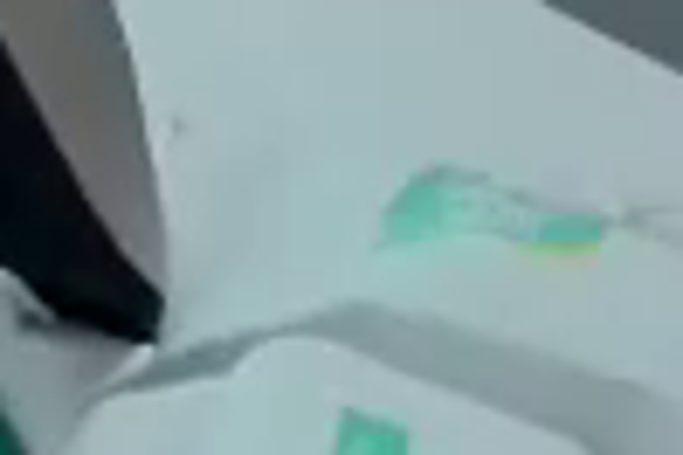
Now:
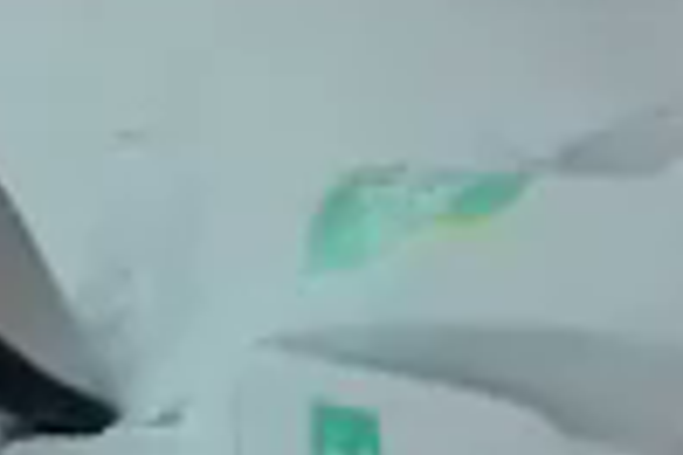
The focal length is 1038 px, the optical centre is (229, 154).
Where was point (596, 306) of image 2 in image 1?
[650, 370]
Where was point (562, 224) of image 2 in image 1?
[634, 281]
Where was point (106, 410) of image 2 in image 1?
[161, 317]
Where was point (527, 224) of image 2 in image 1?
[605, 272]
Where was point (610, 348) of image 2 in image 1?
[651, 414]
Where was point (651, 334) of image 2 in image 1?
out of view
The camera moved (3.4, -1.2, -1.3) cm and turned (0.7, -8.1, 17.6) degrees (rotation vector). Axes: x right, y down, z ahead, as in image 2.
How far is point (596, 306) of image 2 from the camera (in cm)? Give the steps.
Same point in image 1: (650, 370)
Lens distortion: too large to triangulate
Depth by eye ~ 14.6 cm
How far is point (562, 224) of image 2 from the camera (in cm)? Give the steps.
Same point in image 1: (634, 281)
Lens distortion: too large to triangulate
Depth by eye ~ 15.2 cm
